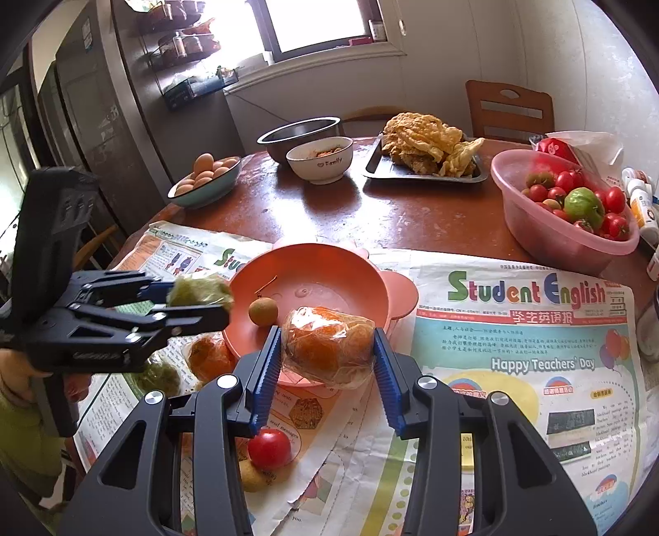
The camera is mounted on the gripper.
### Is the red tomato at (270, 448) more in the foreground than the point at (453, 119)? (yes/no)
Yes

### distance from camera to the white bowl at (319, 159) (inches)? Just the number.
13.9

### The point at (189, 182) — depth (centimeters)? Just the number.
49.2

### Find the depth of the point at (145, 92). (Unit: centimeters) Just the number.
56.0

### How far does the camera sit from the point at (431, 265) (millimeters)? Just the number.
225

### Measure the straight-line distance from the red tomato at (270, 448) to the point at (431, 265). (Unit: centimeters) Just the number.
20.3

